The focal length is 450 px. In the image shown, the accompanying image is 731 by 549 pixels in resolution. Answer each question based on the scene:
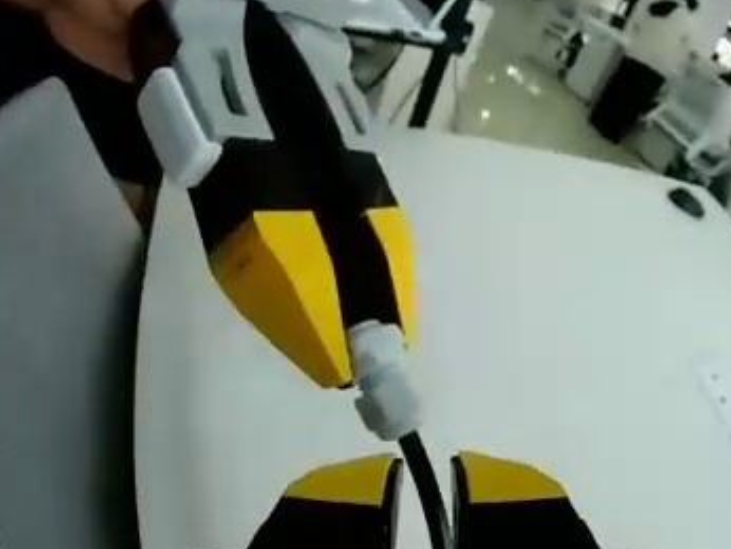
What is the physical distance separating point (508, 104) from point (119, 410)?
3.30 metres

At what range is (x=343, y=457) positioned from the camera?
288 mm

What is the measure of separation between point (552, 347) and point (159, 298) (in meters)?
0.36

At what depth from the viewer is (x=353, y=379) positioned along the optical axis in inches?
4.83

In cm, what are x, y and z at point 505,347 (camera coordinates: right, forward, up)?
(12.8, 39.3, -6.8)

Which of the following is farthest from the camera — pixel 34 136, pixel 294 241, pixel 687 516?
pixel 687 516

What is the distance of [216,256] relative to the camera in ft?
0.38

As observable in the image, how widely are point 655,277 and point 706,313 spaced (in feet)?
0.35

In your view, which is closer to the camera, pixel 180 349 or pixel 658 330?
pixel 180 349

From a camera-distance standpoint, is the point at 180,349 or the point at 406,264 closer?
the point at 406,264

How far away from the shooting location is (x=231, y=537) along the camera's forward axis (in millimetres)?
231

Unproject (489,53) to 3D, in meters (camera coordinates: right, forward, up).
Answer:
(1.140, 3.736, 2.078)

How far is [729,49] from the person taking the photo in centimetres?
359.6

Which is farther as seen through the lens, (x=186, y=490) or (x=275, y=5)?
(x=186, y=490)

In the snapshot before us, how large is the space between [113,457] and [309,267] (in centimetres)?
25.0

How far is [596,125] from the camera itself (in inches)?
124.90

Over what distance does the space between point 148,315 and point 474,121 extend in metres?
2.69

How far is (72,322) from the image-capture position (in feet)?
0.88

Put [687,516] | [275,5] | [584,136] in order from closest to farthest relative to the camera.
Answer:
[275,5]
[687,516]
[584,136]

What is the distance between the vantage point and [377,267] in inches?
5.42

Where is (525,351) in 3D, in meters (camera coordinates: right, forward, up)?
(0.147, 0.395, -0.074)

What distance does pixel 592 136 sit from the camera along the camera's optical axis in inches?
122.40

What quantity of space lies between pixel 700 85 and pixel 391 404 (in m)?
3.18
